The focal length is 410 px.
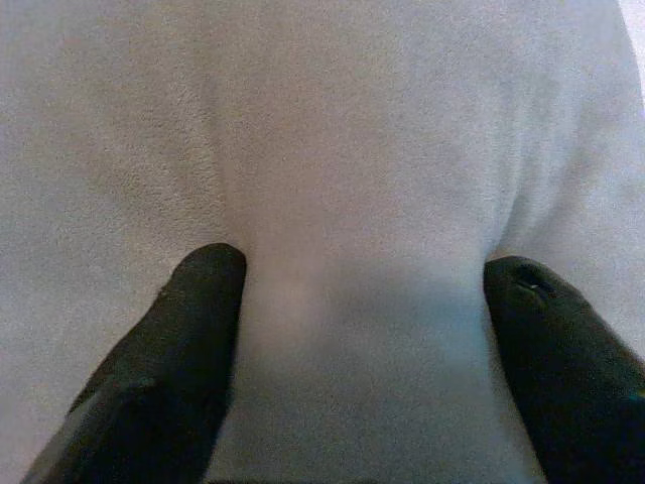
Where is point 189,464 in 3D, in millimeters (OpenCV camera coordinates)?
(-22, 35, 67)

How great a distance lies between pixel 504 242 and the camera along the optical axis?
0.093 m

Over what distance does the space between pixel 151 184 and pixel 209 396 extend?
0.169 feet

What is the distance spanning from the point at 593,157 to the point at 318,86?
0.072m

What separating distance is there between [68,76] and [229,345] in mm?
73

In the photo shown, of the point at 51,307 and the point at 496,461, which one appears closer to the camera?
the point at 496,461

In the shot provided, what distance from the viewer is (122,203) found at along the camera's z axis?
9.5 cm

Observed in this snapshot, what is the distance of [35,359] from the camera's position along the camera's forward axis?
93 millimetres

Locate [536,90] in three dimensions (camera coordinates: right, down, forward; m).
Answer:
(0.048, -0.035, 0.094)

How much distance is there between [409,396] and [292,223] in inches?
1.50

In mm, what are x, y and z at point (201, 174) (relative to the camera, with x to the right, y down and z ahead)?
(-28, -15, 94)

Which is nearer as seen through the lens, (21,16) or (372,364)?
(372,364)

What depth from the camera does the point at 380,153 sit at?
0.078 meters

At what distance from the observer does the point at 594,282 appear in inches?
3.97

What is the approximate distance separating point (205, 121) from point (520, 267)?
7.2 cm

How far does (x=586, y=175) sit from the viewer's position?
103 millimetres

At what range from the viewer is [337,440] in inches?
2.71

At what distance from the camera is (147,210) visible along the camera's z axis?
96mm

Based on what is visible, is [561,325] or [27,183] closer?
[561,325]

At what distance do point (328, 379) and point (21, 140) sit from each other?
0.088 m

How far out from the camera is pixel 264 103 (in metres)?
0.085
